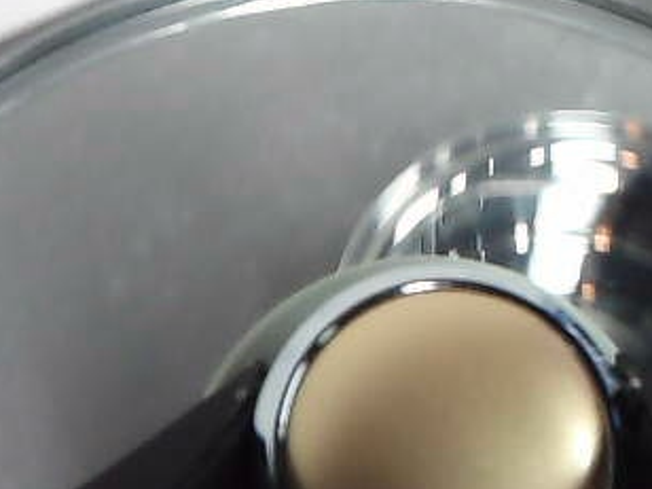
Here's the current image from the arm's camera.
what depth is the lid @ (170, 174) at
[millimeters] 580
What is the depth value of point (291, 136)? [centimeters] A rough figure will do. 57
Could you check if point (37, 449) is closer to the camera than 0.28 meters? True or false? False.
